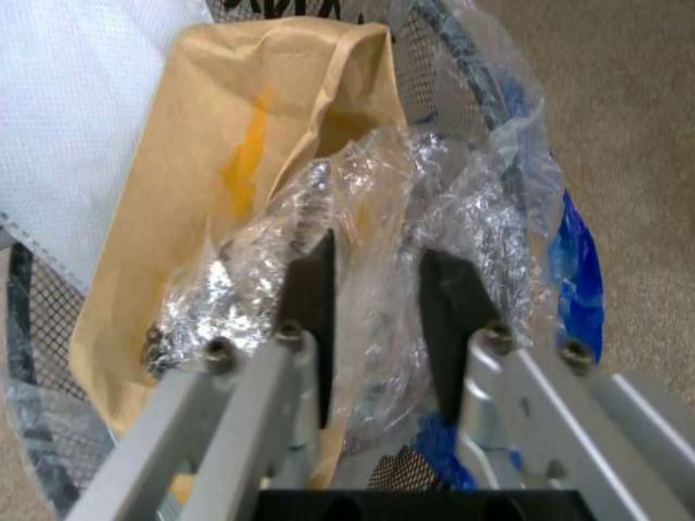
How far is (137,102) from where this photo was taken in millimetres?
178

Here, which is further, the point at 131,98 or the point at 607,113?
the point at 607,113

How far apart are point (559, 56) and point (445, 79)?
477 mm

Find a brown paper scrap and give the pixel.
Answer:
(239, 151)

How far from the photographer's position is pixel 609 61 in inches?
20.27

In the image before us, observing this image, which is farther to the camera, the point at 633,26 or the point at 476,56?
the point at 633,26

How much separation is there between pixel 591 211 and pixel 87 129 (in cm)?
51.2

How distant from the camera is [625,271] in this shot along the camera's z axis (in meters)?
0.412

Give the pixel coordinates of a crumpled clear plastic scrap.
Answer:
(376, 239)

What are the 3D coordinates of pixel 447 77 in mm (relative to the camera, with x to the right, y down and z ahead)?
(49, -69, 177)

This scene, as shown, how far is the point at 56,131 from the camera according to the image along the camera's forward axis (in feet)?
0.532

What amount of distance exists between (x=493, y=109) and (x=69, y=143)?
0.649 ft

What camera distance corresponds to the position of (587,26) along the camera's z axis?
1.784ft

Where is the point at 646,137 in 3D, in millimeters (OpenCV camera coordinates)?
(391, -121, 464)

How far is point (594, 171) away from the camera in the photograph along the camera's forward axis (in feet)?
1.519

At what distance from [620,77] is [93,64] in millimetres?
621

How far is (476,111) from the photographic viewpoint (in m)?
0.166

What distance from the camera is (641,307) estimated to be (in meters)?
0.394
